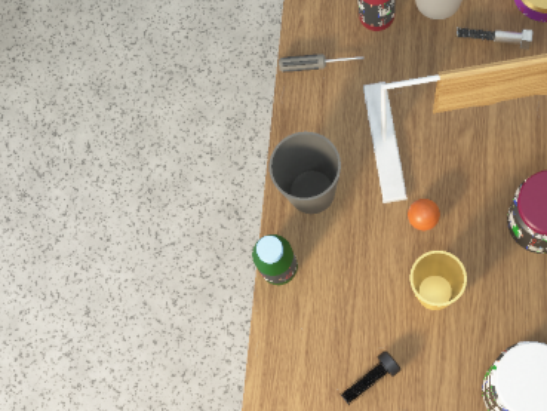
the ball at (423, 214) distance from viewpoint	125 cm.
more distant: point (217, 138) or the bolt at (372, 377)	Point (217, 138).
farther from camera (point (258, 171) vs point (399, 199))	Point (258, 171).
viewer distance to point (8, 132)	211 cm.
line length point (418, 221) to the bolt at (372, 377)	20 cm.
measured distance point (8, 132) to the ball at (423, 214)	114 cm.
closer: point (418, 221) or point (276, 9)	Point (418, 221).
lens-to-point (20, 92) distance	213 cm.
